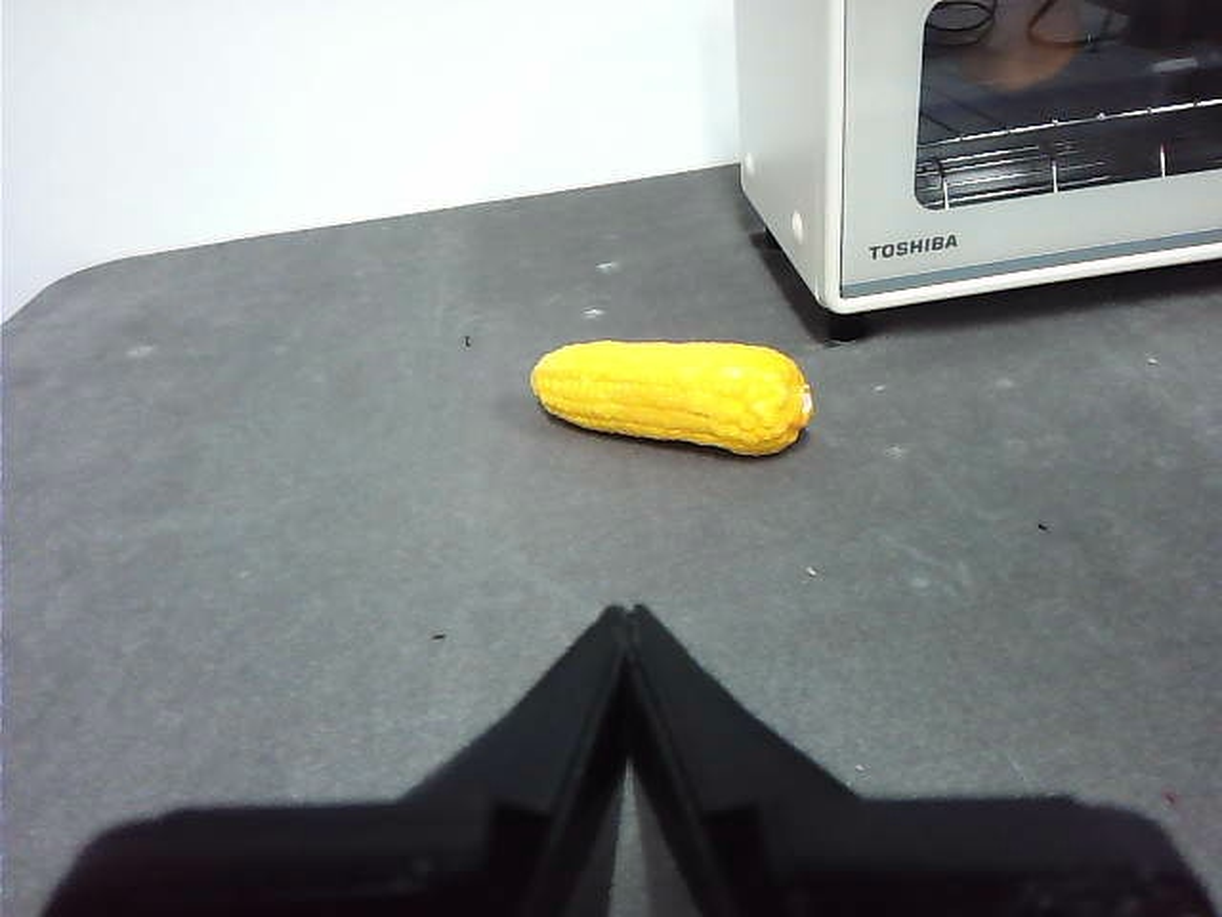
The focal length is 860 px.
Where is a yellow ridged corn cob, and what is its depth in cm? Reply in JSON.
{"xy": [739, 400], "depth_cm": 34.6}
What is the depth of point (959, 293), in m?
0.412
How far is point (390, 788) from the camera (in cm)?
25.0
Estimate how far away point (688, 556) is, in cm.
31.9
